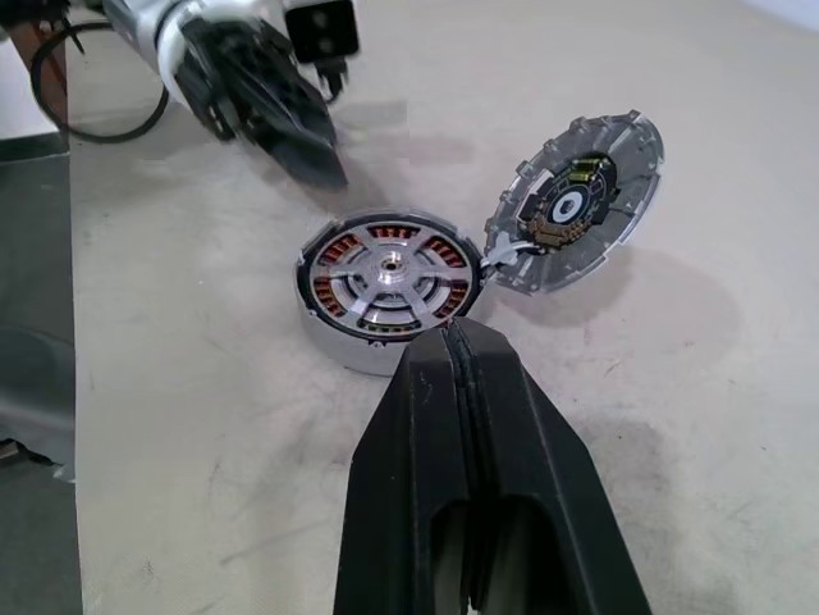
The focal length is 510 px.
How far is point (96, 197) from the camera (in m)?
0.33
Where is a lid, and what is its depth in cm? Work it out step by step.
Location: (576, 201)
Opposite edges: (496, 266), (658, 135)
Size in the image = √((658 - 496)² + (266 - 135)²) = 208 px
Physical size ≈ 8.9 cm
Depth = focal length · physical size / size in the image = 510 · 8.9 / 208 = 21.8 cm
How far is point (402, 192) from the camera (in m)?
0.34
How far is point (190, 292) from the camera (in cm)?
27.9
